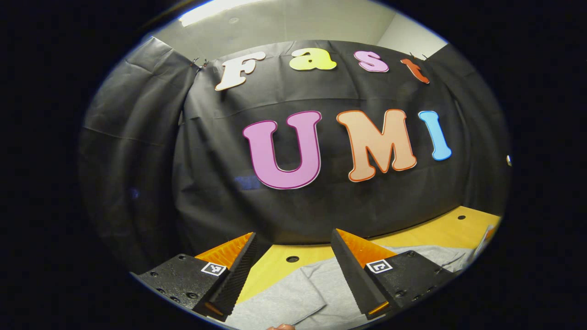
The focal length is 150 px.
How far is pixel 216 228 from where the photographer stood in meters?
0.546

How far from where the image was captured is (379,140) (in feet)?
1.611

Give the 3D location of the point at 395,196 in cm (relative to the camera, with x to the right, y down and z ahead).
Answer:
(41.3, 13.4, 47.8)

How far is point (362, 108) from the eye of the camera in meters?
0.511

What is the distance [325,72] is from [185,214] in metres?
0.993

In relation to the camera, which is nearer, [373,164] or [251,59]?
[373,164]

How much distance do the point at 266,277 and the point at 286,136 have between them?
584 millimetres

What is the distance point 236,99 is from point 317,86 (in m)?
0.365

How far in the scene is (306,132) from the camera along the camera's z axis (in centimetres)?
51.5

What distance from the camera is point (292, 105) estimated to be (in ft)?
1.776

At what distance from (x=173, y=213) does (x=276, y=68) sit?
3.046ft

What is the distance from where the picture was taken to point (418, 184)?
0.444m

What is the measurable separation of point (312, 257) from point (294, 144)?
497mm

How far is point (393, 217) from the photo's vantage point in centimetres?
47.7

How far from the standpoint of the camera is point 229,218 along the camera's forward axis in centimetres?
56.4

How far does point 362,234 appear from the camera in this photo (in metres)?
0.514

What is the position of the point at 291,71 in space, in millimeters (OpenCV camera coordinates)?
(-10, -518, 555)

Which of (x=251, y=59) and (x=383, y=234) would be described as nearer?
(x=383, y=234)

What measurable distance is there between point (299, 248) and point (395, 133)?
0.683 metres

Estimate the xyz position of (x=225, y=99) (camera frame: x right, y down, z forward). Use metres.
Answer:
(-0.327, -0.373, 0.580)
